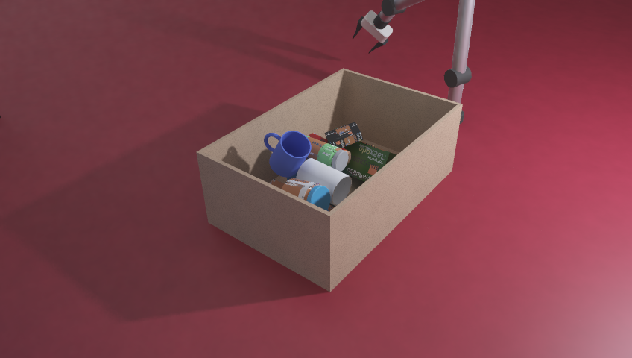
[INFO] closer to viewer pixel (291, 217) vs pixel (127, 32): Pixel (291, 217)
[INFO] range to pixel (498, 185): 1.5 meters
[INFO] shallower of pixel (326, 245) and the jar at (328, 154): Pixel (326, 245)
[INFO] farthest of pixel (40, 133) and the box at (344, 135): Pixel (40, 133)
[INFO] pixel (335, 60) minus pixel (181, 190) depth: 0.7 meters
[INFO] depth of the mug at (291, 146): 1.4 meters
